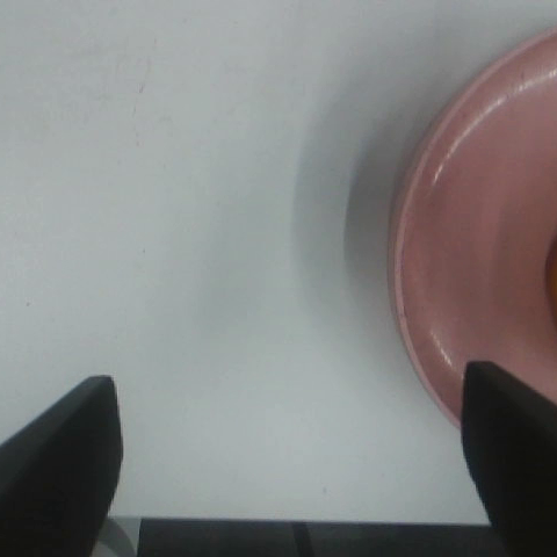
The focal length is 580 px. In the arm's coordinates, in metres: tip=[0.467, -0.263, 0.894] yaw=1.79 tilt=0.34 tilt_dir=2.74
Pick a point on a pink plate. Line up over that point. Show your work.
Pink plate: pixel (556, 122)
Where the gripper would land: (213, 301)
Gap right in the image ~ 0.155 m
Gap up in the image ~ 0.080 m
Image right, in the arm's axes = (cos(yaw), sin(yaw)) = (cos(1.79), sin(1.79)) = (-0.217, 0.976)
Image up, in the arm's axes = (-sin(yaw), cos(yaw)) = (-0.976, -0.217)
Move = gap right * image right + gap up * image up = 0.155 * (-0.217, 0.976) + 0.080 * (-0.976, -0.217) = (-0.112, 0.134) m
Target = tip + move = (0.467, -0.263) + (-0.112, 0.134) = (0.355, -0.129) m
Length of the move = sqrt((-0.112)**2 + 0.134**2) = 0.175 m
Lined up before moving (within 0.02 m)? 0.175 >= 0.02, so no
